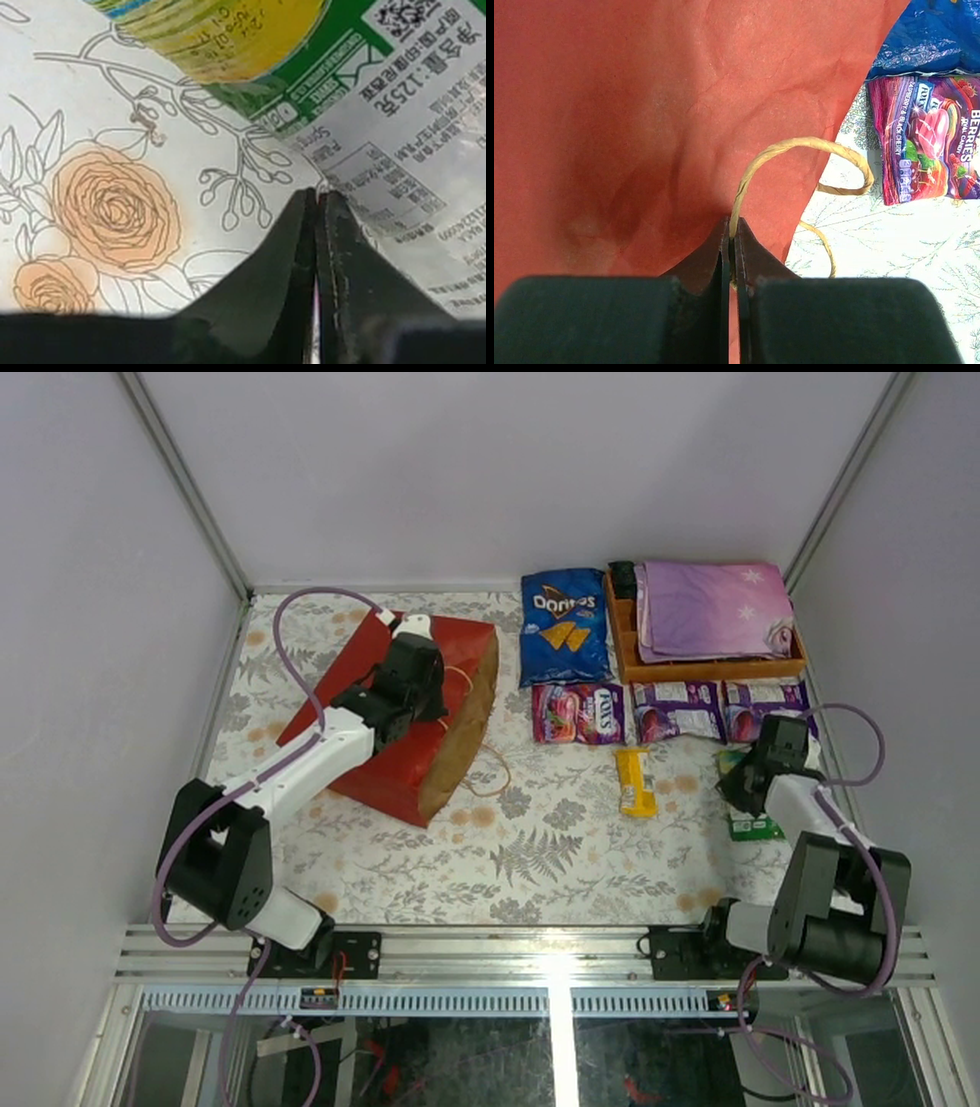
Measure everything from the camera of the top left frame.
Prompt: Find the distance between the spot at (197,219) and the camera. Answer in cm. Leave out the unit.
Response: 17.8

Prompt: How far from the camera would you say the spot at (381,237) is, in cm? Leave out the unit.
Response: 13.4

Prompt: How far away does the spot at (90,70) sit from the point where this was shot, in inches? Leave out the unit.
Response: 6.7

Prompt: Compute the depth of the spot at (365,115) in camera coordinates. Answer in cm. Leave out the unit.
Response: 11.6

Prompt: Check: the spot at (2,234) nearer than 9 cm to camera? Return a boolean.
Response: false

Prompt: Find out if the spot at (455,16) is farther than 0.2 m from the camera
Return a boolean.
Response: false

